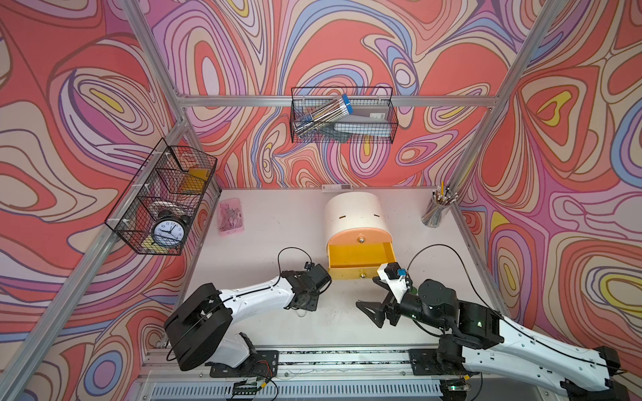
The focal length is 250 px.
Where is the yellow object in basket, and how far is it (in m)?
(194, 181), 0.796 m
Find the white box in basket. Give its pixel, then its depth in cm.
(363, 120), 90.1 cm
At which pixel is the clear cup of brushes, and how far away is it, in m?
(436, 210), 1.004 m
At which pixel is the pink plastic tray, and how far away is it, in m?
(231, 222), 1.073 m
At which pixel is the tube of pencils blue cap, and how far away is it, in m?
(314, 120), 0.811 m
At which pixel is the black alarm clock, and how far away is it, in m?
(169, 231), 0.688 m
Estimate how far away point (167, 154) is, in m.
0.816
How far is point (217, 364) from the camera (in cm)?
74.6
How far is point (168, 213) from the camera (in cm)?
70.0
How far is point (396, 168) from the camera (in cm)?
118.1
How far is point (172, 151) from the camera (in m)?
0.839
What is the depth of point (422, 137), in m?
1.058
